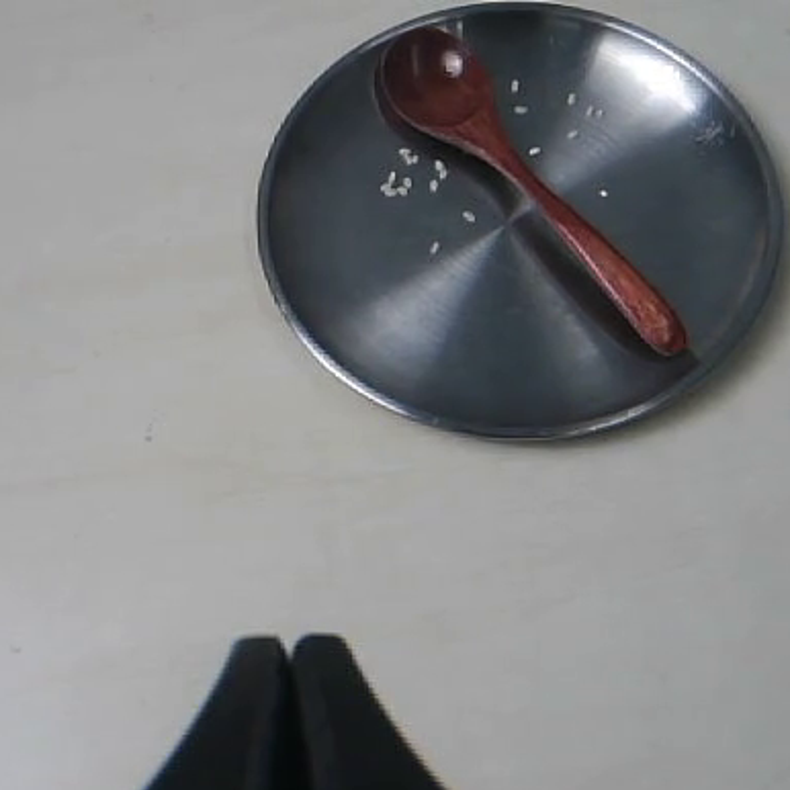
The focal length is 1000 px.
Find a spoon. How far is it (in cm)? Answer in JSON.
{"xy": [436, 86], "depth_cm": 43.0}
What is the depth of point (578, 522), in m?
0.37
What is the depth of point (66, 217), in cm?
43.0
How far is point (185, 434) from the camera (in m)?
0.39
